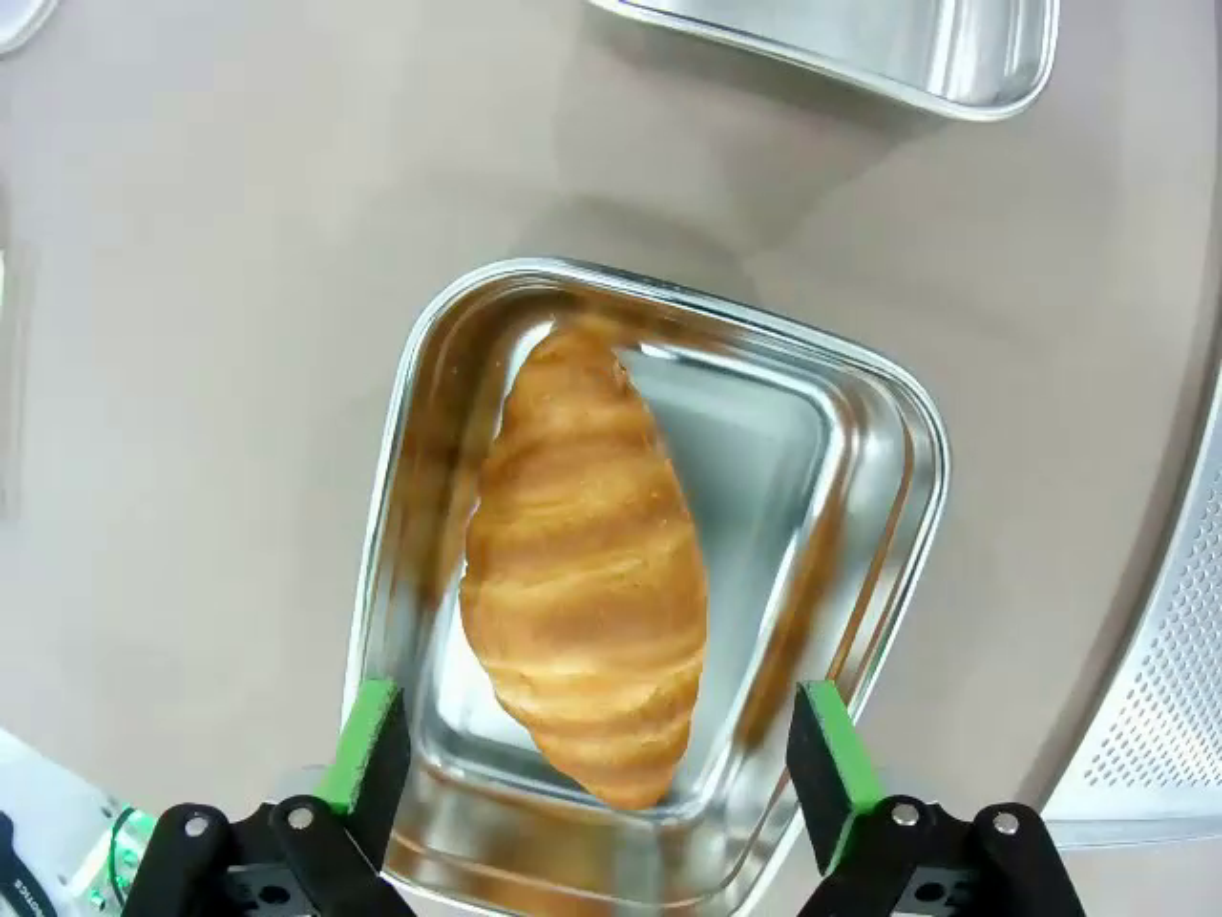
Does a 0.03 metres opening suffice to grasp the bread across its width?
no
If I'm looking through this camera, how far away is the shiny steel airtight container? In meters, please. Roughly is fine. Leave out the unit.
0.18
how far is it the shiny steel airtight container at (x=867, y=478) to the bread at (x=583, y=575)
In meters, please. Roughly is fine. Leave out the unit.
0.08
